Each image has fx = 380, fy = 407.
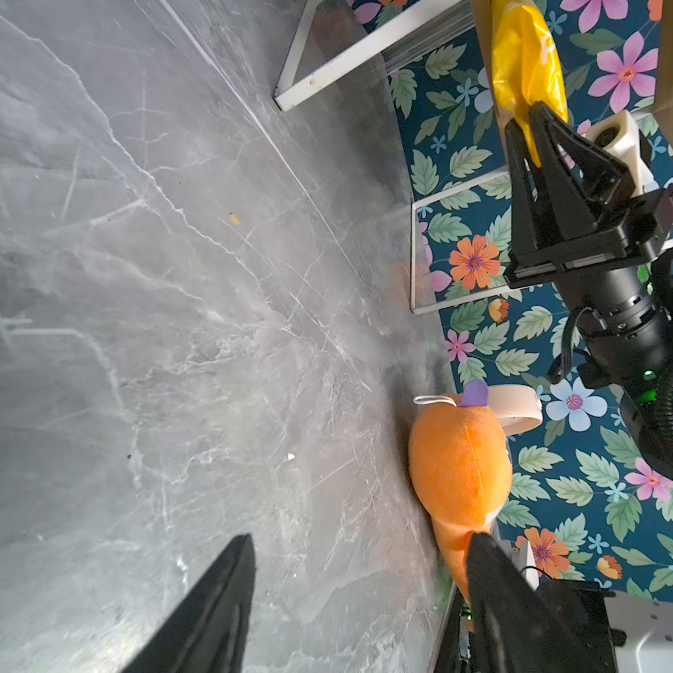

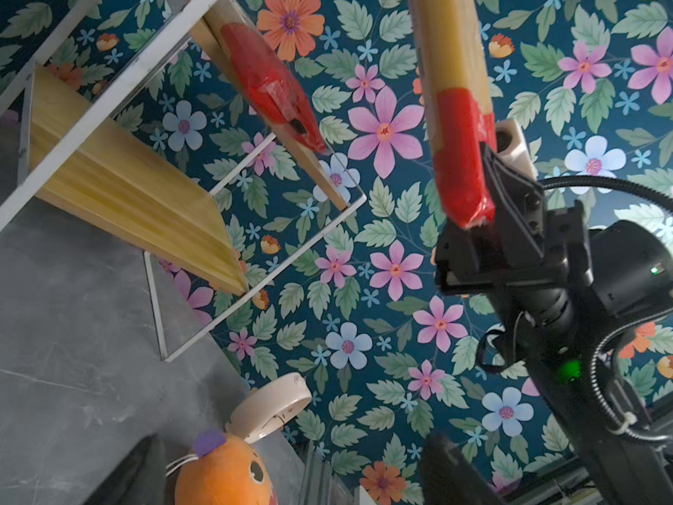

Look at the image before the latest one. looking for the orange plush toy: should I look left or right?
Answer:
right
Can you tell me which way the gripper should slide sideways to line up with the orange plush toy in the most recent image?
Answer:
left
